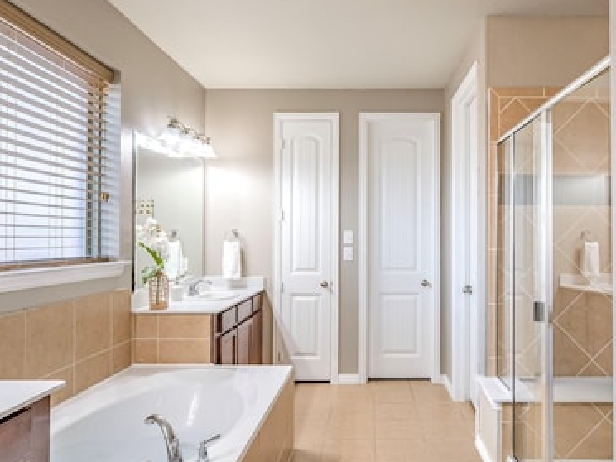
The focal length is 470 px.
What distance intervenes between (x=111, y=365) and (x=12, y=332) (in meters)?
0.78

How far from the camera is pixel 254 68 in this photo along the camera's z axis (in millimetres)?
3684

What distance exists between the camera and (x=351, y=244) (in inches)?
159

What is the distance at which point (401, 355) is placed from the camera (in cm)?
403

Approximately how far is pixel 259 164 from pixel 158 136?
3.41 feet

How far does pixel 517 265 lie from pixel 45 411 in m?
2.04

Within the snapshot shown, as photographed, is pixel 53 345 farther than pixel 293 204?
No

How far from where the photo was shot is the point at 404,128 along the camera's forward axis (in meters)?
3.99

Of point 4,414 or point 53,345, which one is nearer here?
point 4,414

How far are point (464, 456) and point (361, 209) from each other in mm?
2075

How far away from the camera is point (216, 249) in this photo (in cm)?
423

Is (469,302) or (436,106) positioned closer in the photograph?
(469,302)

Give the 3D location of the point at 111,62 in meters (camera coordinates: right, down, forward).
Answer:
(-1.04, -0.93, 2.77)

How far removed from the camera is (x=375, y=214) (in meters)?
4.04

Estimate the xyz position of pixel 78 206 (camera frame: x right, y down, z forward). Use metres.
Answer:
(-1.15, -0.13, 2.63)

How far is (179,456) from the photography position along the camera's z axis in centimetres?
173

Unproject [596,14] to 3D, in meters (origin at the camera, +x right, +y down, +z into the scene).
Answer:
(1.67, -1.26, 2.48)

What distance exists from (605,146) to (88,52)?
2518mm

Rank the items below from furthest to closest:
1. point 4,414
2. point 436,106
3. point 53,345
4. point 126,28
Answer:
point 436,106
point 126,28
point 53,345
point 4,414

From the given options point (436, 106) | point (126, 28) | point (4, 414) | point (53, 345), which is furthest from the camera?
point (436, 106)

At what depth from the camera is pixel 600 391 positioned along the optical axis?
1.78 meters

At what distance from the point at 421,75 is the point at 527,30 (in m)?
1.11

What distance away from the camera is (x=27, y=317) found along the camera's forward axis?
6.96 feet
